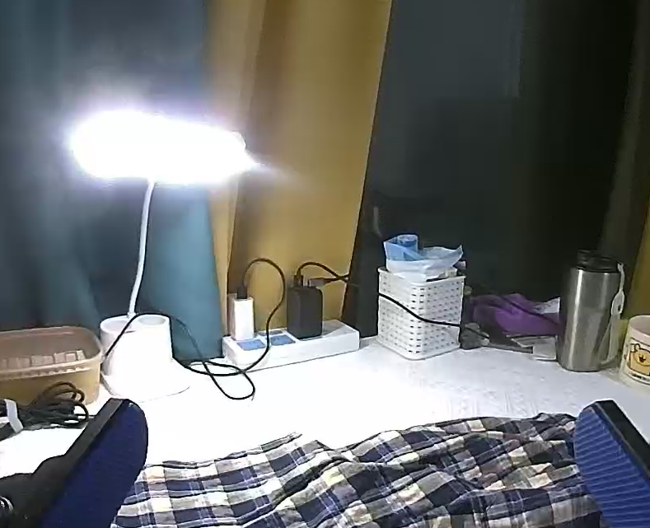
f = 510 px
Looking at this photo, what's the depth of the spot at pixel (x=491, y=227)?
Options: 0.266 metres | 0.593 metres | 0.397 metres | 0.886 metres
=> 0.886 metres
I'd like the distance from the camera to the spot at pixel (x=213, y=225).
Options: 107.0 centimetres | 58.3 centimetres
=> 58.3 centimetres
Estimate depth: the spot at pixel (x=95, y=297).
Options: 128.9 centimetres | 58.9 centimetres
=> 58.9 centimetres
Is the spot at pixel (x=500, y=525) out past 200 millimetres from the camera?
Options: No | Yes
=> Yes
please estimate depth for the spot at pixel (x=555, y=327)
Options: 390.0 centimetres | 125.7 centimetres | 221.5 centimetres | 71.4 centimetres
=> 71.4 centimetres
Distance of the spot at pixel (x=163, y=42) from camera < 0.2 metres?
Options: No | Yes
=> No
